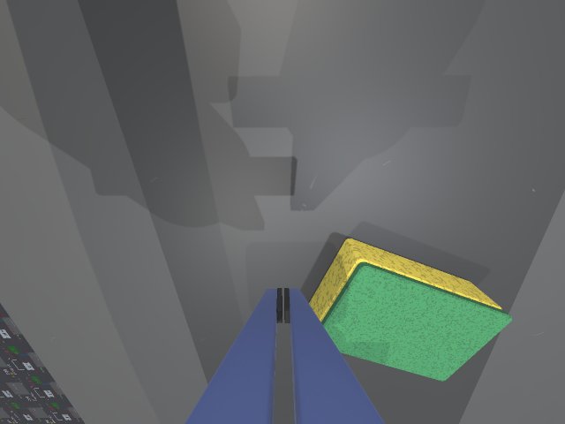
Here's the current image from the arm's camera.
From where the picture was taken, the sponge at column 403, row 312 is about 13.7 cm away.
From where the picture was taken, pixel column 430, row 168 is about 13.7 cm away.
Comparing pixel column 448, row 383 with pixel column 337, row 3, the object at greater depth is pixel column 448, row 383.
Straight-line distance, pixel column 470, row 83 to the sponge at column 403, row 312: 14.3 cm.
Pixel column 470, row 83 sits 11.9 cm from the camera.
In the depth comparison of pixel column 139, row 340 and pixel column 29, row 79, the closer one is pixel column 29, row 79.
